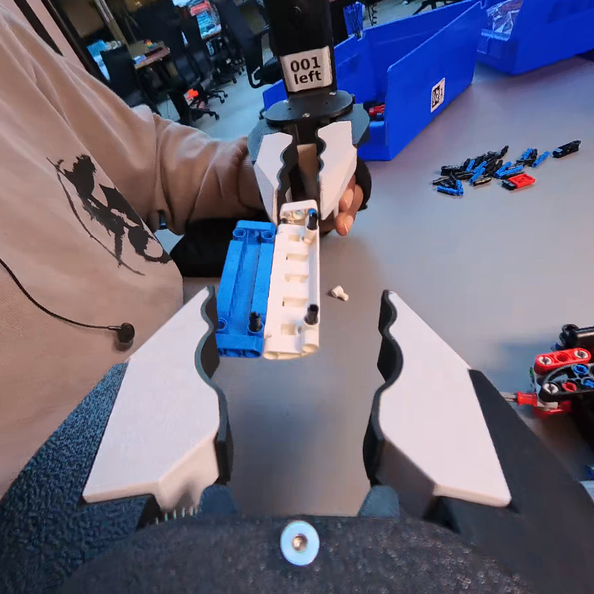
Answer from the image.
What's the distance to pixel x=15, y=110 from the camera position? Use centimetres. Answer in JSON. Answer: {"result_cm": 25.9}
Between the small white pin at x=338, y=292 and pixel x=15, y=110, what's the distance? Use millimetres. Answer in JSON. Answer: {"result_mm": 286}
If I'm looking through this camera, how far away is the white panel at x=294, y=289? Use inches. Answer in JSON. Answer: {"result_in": 6.2}
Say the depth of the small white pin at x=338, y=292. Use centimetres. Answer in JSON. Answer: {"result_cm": 27.6}
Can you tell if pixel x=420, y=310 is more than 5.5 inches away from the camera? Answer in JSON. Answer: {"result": true}
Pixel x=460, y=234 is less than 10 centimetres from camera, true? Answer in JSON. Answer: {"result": false}
